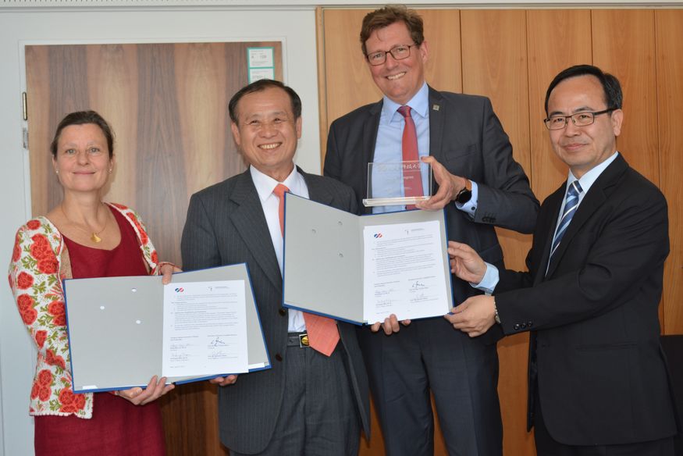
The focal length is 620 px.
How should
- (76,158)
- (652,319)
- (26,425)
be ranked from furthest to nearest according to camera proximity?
(26,425) → (76,158) → (652,319)

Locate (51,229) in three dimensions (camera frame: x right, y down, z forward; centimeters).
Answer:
(-107, 0, 231)

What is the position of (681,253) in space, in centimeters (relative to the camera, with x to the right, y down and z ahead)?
(221, 17, 407)

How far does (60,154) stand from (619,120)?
2.13 metres

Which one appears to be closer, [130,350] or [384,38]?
[130,350]

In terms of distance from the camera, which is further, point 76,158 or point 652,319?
point 76,158

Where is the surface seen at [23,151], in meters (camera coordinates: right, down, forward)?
(-1.81, -0.44, 3.55)

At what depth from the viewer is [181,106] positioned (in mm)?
3668

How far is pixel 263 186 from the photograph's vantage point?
239 cm

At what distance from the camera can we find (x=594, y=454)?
2.06m

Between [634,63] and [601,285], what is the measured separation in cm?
254

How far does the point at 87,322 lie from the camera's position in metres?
2.14

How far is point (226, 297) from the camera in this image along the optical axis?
7.15ft

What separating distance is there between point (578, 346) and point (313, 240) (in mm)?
967

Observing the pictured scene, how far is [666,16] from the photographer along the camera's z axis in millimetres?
4004

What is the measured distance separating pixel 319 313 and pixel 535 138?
239 cm

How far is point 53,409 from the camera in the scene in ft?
7.37

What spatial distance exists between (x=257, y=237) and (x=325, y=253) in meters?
0.26

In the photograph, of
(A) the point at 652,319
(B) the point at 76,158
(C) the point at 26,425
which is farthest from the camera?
(C) the point at 26,425

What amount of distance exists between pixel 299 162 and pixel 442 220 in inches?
62.5

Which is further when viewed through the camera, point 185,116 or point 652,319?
point 185,116

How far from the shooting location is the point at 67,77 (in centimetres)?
357

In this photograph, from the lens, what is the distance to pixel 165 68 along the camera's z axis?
3.64 m
